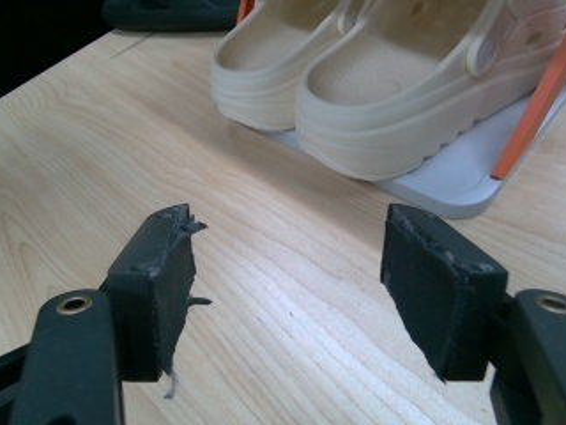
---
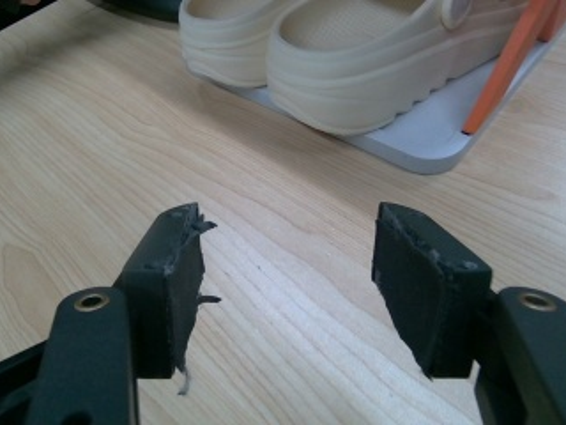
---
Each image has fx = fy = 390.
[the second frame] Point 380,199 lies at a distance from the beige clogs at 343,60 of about 3.1 inches.
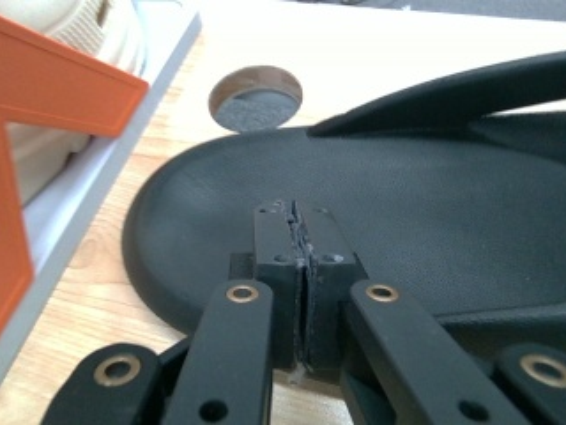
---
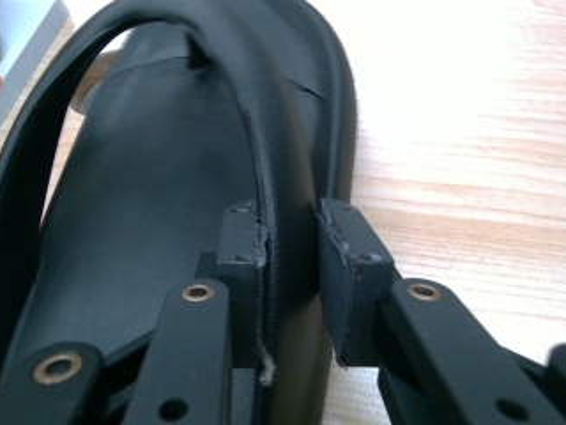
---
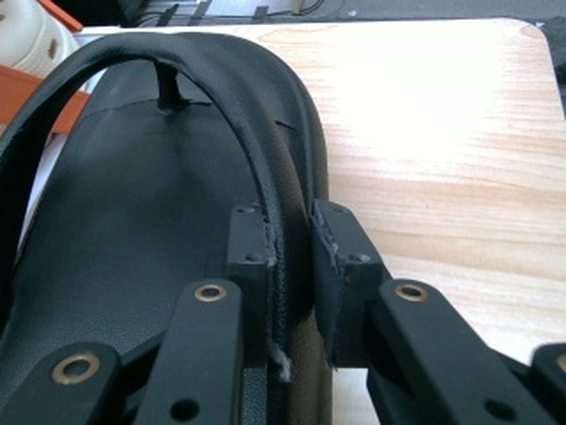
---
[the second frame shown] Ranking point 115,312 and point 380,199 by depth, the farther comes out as point 380,199.
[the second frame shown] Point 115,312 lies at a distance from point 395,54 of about 7.7 inches.
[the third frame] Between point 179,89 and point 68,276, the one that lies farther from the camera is point 179,89.
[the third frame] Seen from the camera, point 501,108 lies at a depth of 5.9 inches.
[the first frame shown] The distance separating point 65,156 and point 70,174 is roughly 1.1 inches.
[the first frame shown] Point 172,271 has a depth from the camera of 3.1 inches.
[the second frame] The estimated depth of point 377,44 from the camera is 8.0 inches.
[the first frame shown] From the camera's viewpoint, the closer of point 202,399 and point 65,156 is point 202,399.
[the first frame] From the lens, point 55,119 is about 15.3 inches away.
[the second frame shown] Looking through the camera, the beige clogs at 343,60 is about 8.0 inches away.
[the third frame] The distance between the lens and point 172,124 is 7.7 inches.
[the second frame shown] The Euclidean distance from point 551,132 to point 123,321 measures 10.3 inches.
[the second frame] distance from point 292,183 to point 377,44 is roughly 3.5 inches
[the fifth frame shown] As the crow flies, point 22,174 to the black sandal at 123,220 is 2.0 inches.
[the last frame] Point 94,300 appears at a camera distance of 5.6 inches.
